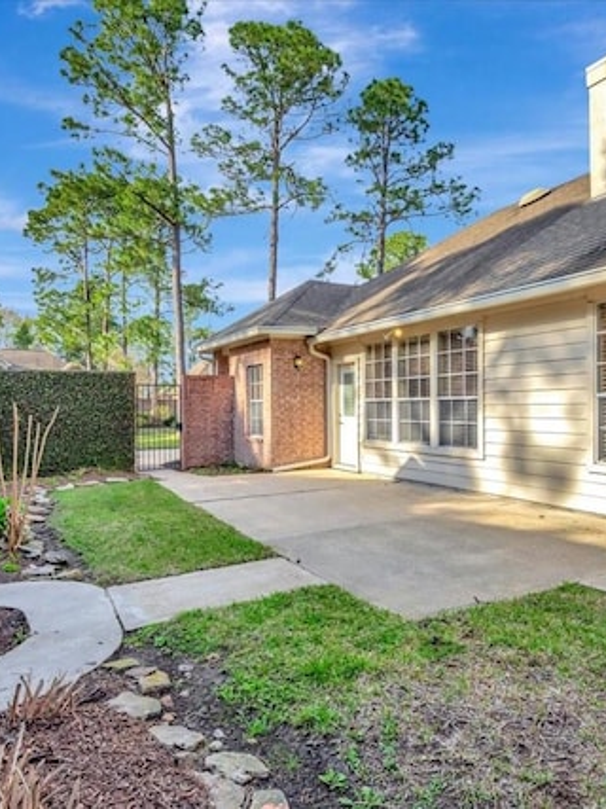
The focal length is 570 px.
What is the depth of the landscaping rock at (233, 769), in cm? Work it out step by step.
Edge pixels: (207, 755), (267, 776)
Physical size ≈ 25.5 cm
Size in the image = √((267 - 207)² + (776 - 755)²) = 64 px
Distance from the camera = focal length · physical size / size in the image = 570 · 25.5 / 64 = 227.1 cm
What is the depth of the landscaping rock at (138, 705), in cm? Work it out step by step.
Edge pixels: (109, 700), (161, 713)
Physical size ≈ 26.1 cm
Size in the image = √((161 - 109)² + (713 - 700)²) = 54 px
Distance from the camera = focal length · physical size / size in the image = 570 · 26.1 / 54 = 275.5 cm
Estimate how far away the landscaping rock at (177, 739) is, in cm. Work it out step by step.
Edge pixels: (149, 730), (203, 744)
Physical size ≈ 24.6 cm
Size in the image = √((203 - 149)² + (744 - 730)²) = 56 px
Distance from the camera = focal length · physical size / size in the image = 570 · 24.6 / 56 = 250.4 cm
